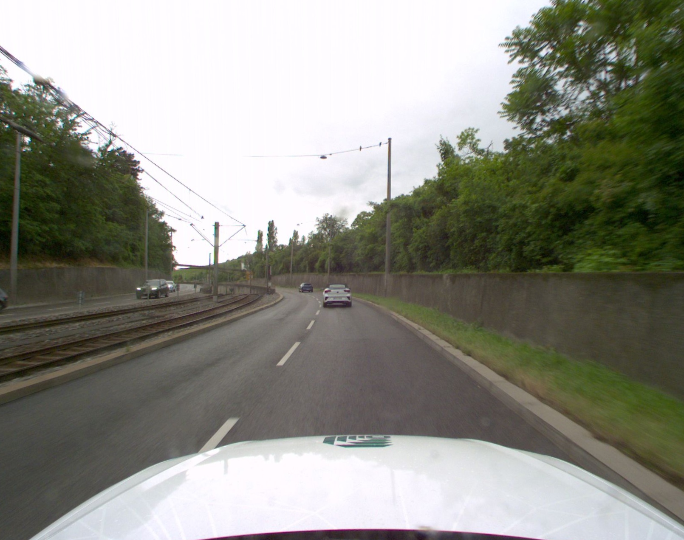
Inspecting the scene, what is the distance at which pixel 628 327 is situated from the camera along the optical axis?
5055mm

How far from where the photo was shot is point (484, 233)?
45.3ft

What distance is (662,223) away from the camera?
6.65 metres

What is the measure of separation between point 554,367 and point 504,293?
4.33 m

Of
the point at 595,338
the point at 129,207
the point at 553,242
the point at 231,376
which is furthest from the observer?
the point at 129,207

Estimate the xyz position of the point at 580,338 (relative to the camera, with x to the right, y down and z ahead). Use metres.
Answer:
(3.60, 1.02, 6.11)

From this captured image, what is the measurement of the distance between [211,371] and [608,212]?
25.2 feet

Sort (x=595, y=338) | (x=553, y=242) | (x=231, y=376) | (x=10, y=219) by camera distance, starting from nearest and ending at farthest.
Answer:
(x=595, y=338) → (x=231, y=376) → (x=553, y=242) → (x=10, y=219)

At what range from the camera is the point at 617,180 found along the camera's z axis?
25.1ft

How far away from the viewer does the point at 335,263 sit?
64920mm

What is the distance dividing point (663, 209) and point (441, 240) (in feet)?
44.2

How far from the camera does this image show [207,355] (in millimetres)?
8834

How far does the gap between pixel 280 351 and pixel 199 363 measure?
174cm

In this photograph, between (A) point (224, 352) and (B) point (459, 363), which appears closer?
(B) point (459, 363)

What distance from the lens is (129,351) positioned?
28.6 ft

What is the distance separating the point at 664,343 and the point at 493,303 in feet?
17.9

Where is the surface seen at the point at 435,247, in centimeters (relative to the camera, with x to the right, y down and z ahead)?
(467, -110, 2026)

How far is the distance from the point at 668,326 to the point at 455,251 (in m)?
13.1

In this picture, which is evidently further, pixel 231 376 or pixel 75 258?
pixel 75 258

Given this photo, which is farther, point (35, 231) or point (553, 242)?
point (35, 231)

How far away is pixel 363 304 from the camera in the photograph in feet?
89.2

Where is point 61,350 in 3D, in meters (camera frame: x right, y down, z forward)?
(-7.19, 2.05, 10.76)

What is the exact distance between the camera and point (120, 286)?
4726cm
